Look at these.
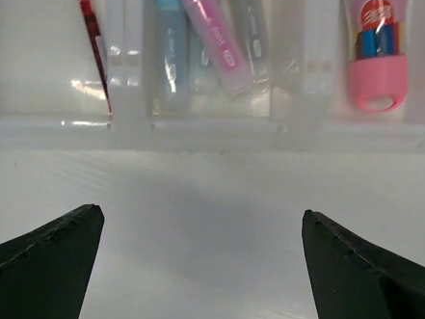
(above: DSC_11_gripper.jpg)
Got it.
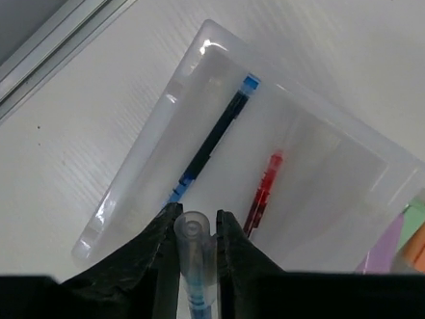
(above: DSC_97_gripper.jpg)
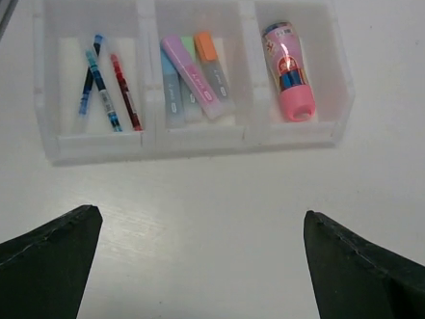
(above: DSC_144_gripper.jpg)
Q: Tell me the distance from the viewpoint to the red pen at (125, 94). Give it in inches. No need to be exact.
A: 19 inches.
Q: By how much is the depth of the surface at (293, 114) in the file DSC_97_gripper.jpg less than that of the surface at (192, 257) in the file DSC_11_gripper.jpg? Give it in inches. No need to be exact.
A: 3 inches.
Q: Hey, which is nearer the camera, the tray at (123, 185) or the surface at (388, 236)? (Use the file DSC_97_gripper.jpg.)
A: The tray at (123, 185).
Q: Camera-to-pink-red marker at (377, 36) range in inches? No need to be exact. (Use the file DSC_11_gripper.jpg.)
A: 11 inches.
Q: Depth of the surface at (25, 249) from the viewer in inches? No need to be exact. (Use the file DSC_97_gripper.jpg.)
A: 11 inches.
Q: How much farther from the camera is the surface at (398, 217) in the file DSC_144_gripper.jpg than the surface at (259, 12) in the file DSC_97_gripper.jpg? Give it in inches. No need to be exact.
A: 10 inches.
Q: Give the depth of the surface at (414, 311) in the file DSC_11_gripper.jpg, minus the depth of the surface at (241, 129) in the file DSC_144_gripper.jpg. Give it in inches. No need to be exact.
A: -15 inches.
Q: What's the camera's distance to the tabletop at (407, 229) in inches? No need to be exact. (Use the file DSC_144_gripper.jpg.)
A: 20 inches.
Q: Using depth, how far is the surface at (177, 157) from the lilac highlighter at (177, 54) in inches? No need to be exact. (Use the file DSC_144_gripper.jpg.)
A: 5 inches.
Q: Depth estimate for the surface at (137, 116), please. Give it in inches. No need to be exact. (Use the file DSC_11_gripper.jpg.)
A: 10 inches.
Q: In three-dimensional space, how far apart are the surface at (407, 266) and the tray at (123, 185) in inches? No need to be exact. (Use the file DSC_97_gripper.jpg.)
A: 8 inches.
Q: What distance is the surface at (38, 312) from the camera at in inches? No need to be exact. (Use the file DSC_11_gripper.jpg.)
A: 4 inches.
